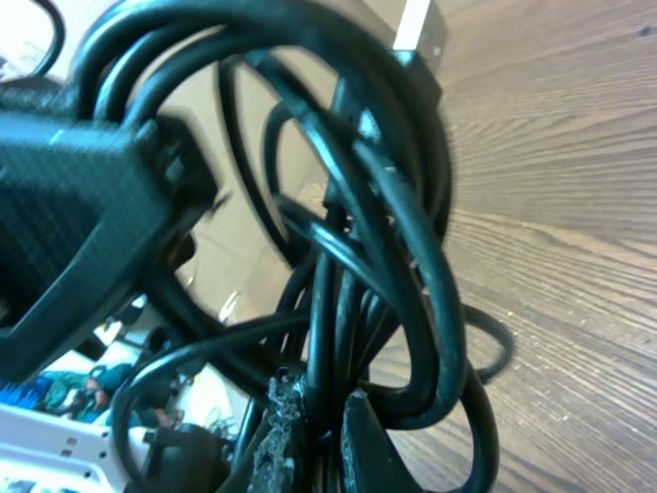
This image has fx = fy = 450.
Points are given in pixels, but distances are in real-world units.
What distance is there between the spot at (637,232) and the spot at (4,275)? Roughly is fine. 37 centimeters
What distance is there between the spot at (511,433) and the spot at (177,296)? Roughly is fine. 31 centimeters
What distance is there between the spot at (626,49) and the spot at (522,37)? Roughly is fine. 18 centimeters
